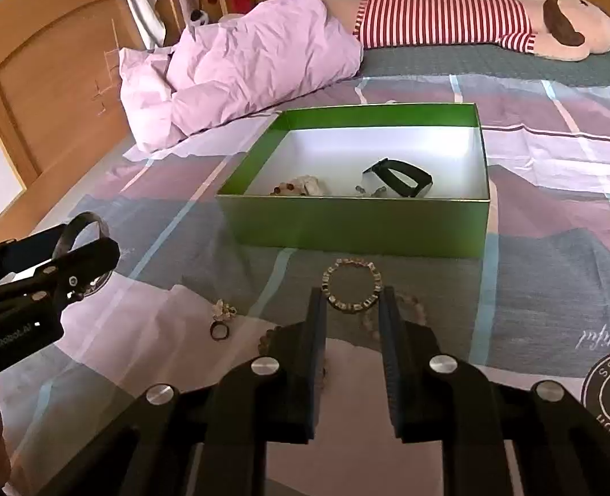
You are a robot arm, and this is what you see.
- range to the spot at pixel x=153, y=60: 67.6 cm.
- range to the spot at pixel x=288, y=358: 8.3 cm.
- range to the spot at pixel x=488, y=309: 27.1 cm.
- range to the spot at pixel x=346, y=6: 84.9 cm.
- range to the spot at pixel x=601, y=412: 17.2 cm.
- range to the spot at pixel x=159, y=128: 63.3 cm.
